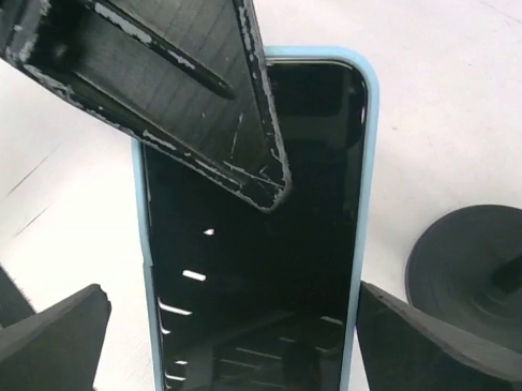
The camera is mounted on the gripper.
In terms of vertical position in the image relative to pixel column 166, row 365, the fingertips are further up.
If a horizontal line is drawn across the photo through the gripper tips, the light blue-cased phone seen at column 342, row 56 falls above it.
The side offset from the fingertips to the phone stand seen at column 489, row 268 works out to 16.6 centimeters to the right.
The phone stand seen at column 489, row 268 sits 26.9 centimeters from the camera.
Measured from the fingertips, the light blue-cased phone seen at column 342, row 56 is 8.4 centimeters away.
